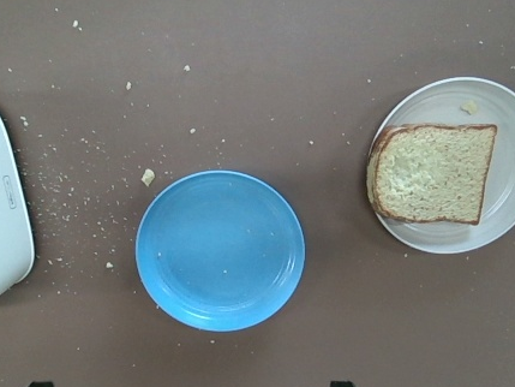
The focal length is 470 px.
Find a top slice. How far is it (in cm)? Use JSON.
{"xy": [426, 173], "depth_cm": 50.5}
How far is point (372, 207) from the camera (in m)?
0.549
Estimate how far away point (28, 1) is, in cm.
50.3
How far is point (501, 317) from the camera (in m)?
0.580
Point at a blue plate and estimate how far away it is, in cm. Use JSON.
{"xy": [221, 245], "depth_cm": 56.1}
